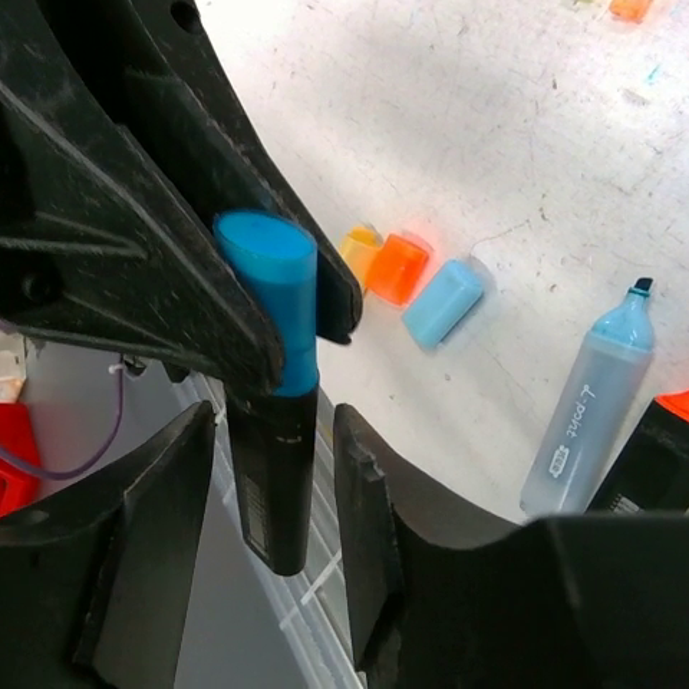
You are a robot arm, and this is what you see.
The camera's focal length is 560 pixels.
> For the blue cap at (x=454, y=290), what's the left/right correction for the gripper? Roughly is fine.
78 millimetres to the right
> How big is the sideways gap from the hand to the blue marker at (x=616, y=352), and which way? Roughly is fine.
124 millimetres to the right
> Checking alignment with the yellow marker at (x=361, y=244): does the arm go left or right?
Right
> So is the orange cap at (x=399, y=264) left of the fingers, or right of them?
Right
